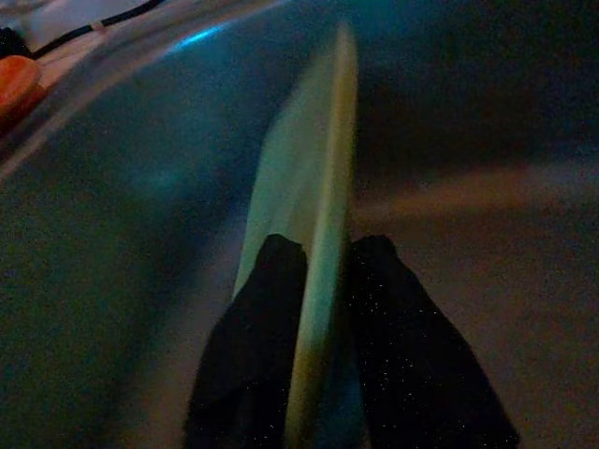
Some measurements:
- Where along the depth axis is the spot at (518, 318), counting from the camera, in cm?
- ~22.5 cm.
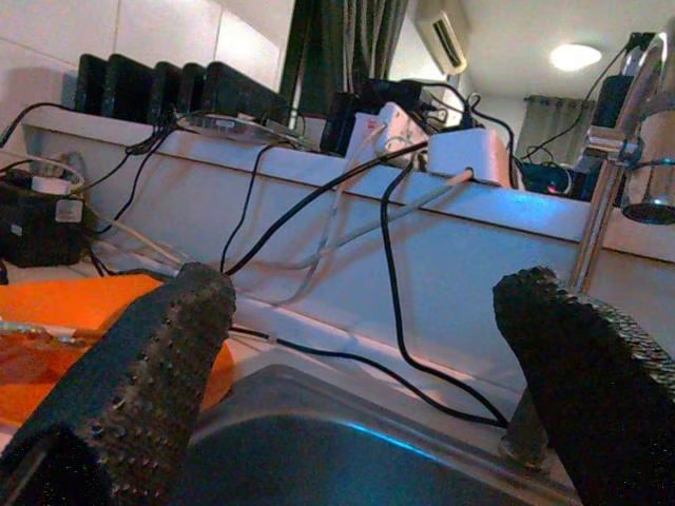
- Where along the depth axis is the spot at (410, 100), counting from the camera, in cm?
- ~48.3 cm.
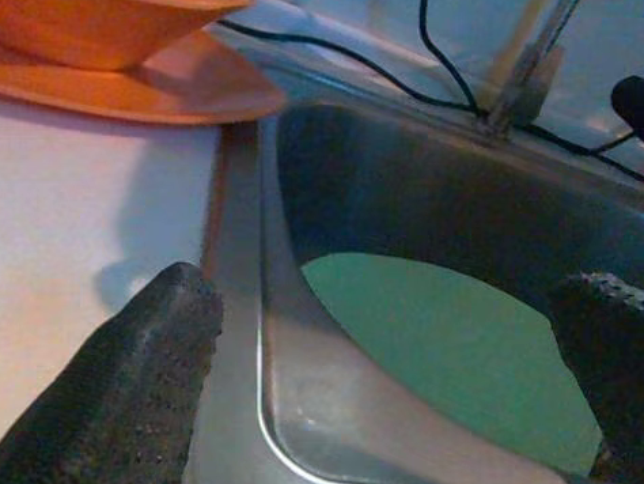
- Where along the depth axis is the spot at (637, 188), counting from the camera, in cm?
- ~58.5 cm.
